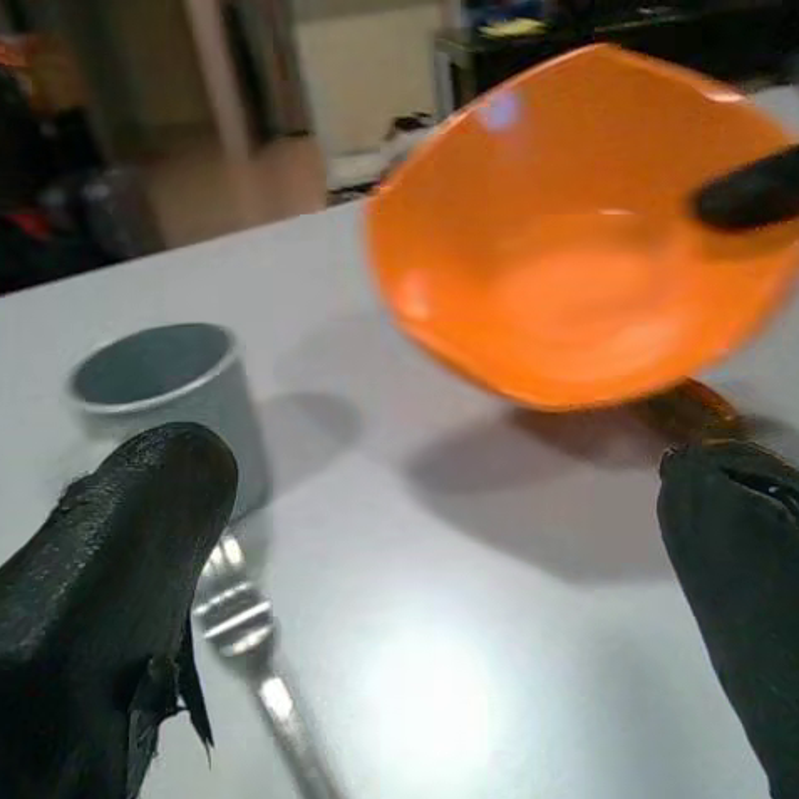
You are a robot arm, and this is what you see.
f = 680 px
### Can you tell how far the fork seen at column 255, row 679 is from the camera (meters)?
roughly 0.255 meters

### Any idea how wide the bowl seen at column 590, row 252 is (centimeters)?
roughly 18.2 centimeters

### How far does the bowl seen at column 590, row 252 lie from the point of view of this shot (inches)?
roughly 13.8 inches

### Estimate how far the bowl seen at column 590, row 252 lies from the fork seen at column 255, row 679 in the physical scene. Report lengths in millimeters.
roughly 257 millimeters

